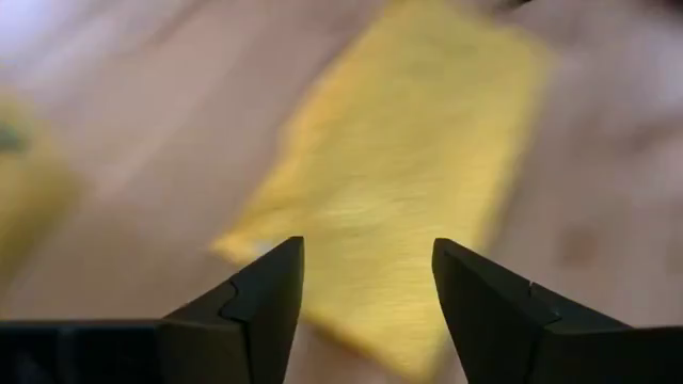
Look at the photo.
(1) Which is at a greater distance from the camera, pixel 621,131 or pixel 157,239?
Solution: Between pixel 157,239 and pixel 621,131, the one that lies farther from the camera is pixel 621,131.
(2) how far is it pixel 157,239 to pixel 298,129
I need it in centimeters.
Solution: Pixel 157,239 and pixel 298,129 are 11.3 centimetres apart.
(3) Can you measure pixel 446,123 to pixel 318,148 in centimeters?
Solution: A straight line from pixel 446,123 to pixel 318,148 would be 10.8 centimetres long.
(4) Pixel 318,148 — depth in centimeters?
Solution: The depth of pixel 318,148 is 24.1 centimetres.
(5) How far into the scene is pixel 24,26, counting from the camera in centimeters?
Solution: In camera coordinates, pixel 24,26 has a depth of 21.6 centimetres.
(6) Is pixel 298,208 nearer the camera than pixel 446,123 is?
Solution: yes
